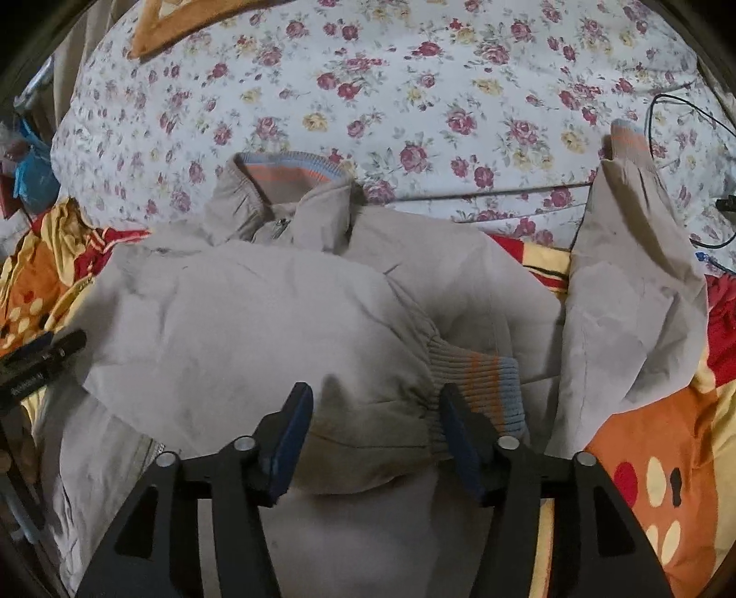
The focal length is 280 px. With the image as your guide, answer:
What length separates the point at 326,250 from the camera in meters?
0.218

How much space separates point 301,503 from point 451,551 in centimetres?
7.3

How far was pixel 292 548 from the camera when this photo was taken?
9.3 centimetres

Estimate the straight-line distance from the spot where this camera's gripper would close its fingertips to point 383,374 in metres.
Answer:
0.009

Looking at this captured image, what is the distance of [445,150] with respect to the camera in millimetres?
220

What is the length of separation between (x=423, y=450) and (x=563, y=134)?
0.984 feet

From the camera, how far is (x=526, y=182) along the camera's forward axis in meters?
0.216

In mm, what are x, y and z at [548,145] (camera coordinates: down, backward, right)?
(-163, -197, 169)

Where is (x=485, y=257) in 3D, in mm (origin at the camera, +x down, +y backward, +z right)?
(-38, -176, 75)

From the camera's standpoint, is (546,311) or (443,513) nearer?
(443,513)

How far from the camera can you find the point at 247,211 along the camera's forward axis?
0.797 ft

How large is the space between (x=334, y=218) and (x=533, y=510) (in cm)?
21.7

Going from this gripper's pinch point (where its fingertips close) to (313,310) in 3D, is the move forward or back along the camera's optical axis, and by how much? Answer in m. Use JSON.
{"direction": "forward", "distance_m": 0.024}

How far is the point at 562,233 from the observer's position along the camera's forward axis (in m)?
0.236

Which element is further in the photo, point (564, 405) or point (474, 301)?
point (474, 301)

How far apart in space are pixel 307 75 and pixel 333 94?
0.047 meters

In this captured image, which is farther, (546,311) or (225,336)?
(546,311)

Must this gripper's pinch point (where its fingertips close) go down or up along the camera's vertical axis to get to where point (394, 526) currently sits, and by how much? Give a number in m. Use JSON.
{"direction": "down", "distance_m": 0.058}

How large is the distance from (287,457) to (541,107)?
33.4 centimetres

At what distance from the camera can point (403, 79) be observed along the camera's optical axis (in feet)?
0.673

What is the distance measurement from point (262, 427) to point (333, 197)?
0.590ft

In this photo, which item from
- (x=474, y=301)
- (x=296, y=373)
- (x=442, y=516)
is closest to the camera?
(x=442, y=516)

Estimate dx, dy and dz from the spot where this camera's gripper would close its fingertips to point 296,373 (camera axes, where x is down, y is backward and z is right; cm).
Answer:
(-0.7, -0.8, -4.0)

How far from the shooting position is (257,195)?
243 mm

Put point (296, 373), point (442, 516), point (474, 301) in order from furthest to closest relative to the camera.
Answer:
point (474, 301) > point (296, 373) > point (442, 516)

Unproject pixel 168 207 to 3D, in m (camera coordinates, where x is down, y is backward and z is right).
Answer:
(-0.145, -0.290, -0.279)

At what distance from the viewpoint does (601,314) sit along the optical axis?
0.151 metres
